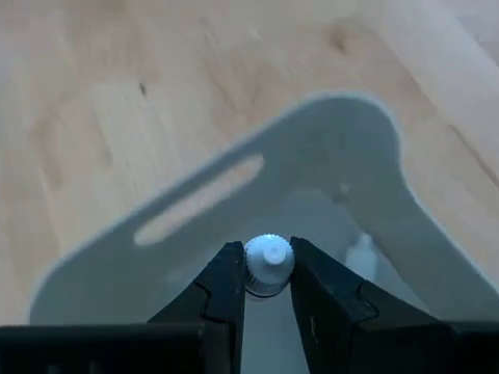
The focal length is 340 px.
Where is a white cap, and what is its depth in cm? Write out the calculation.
Position in the image: (269, 255)
Edges: (268, 234), (270, 295)
Span in pixels = sqrt((270 - 268)^2 + (295 - 234)^2) = 61 px
Real span: about 1.8 cm
Distance from the camera = focal length * real span / span in pixels = 340 * 1.8 / 61 = 10.0 cm
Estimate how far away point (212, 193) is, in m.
0.183
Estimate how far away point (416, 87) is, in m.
0.192
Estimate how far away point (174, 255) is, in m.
0.173
